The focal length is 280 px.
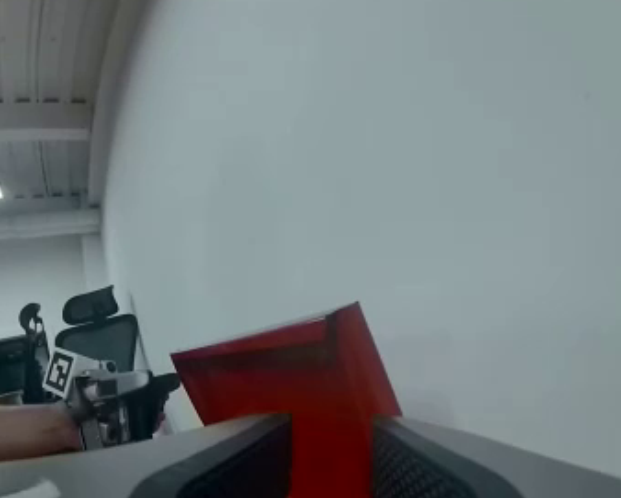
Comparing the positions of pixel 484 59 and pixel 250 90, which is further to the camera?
pixel 250 90

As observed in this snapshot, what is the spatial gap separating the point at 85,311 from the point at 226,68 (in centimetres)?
131.4

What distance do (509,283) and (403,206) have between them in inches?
4.47

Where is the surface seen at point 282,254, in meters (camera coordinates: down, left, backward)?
(0.007, 0.038, -0.374)

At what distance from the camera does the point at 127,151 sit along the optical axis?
1.045m

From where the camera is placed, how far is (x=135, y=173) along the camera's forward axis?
0.949 metres

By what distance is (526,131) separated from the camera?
167 mm

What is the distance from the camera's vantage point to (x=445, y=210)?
0.712ft

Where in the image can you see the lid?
(309,489)

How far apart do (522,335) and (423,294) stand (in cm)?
9.0

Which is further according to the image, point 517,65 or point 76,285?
point 76,285

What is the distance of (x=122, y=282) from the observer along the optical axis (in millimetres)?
1204

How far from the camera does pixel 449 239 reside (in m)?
0.215

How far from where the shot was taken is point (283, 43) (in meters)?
0.363

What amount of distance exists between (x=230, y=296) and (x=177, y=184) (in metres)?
0.347

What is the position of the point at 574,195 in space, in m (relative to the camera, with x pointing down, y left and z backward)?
(-0.044, -0.179, -0.145)

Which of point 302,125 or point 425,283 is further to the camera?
point 302,125

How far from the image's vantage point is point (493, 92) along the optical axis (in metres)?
0.182
